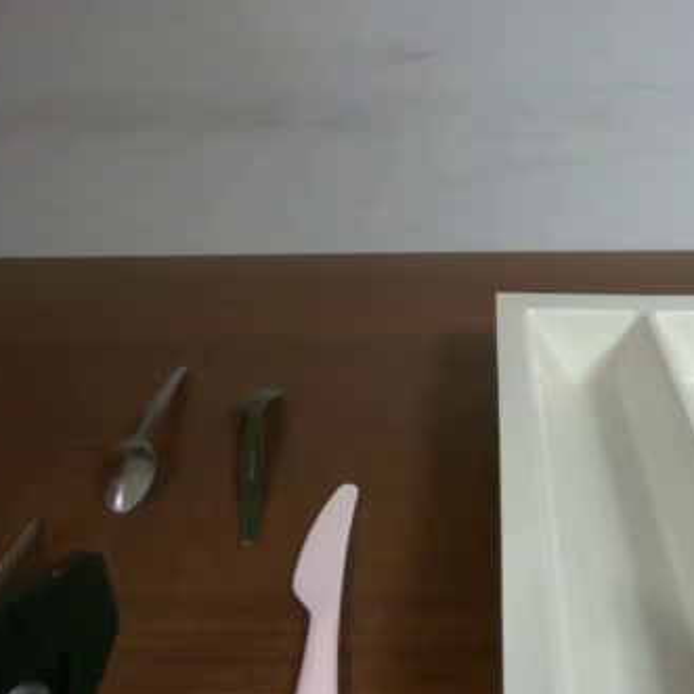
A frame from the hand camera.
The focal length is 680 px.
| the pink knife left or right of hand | Left. |
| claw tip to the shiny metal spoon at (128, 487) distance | 31 cm. |
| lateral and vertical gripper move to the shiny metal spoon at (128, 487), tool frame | 16 cm to the left / 15 cm down. |
